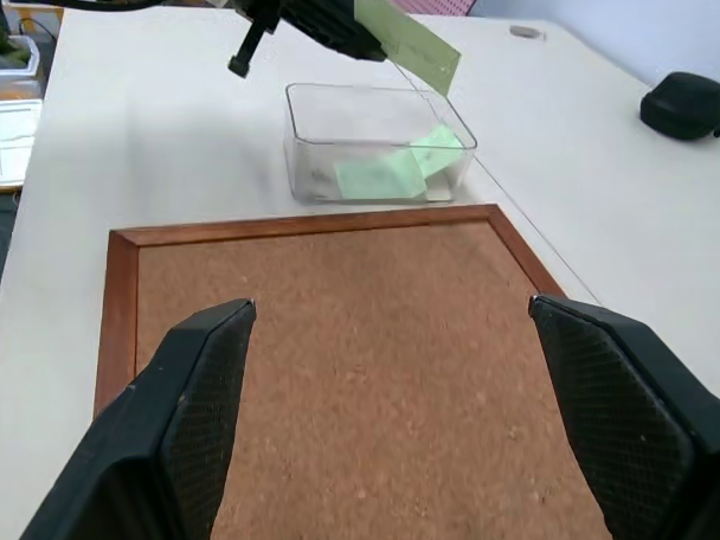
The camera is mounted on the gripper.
Depth ordering question: the surface at column 489, row 425 in front of the surface at column 571, row 267 relative to the camera? Answer: Yes.
camera to the surface at column 21, row 348 distance pls
(in centimetres) Leave out the unit. Answer: 23.5
Find which of the surface at column 576, row 33 and the surface at column 468, row 303 lies farther from the camera. Answer: surface at column 576, row 33
Let me know the depth of the surface at column 7, row 364. (in centimetres) Leave out the unit. Answer: 22.8
what is distance of the surface at column 514, row 486 to the camera
(in centimetres) Leave out the unit. Answer: 22.5
The surface at column 7, row 364 from the surface at column 571, row 267, distance in centimetres? Leave out the unit. Answer: 35.3
